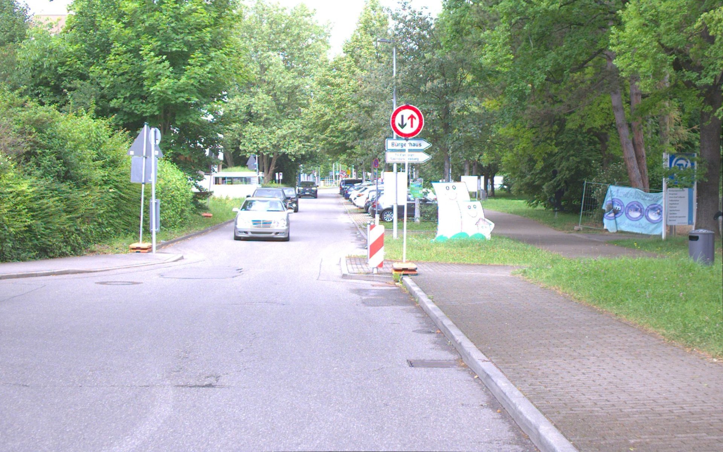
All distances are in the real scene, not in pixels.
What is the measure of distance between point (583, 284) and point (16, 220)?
39.1 feet

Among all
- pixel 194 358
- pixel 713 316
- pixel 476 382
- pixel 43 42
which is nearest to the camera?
pixel 476 382

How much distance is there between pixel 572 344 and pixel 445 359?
1.24 m

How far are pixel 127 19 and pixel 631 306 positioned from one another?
33390 millimetres

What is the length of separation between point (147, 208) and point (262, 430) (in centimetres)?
2531

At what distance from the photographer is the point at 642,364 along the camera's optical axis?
35.5 ft

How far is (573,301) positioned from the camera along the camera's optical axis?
17.0m

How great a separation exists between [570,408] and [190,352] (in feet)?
15.7

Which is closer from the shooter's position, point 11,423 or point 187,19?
point 11,423

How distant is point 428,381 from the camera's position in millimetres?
10666

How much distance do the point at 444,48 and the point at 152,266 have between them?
16.9 meters

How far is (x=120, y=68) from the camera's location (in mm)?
45802

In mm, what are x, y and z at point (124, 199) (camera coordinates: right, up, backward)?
(-5698, 533, -31403)

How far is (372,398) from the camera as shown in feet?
32.4

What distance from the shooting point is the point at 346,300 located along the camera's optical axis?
61.2 ft

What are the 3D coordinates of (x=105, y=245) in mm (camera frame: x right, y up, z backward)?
(-5840, -544, -29663)

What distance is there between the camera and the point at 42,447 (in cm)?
780

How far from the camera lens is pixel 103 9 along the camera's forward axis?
46223 millimetres

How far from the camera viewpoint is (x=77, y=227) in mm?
27593

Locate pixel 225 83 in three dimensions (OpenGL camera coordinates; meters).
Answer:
(-4.69, 4.82, -45.41)

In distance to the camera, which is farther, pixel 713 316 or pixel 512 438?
pixel 713 316

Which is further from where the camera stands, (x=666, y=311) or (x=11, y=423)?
(x=666, y=311)

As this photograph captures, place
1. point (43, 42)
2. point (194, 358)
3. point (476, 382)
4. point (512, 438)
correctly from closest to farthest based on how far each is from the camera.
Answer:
point (512, 438)
point (476, 382)
point (194, 358)
point (43, 42)
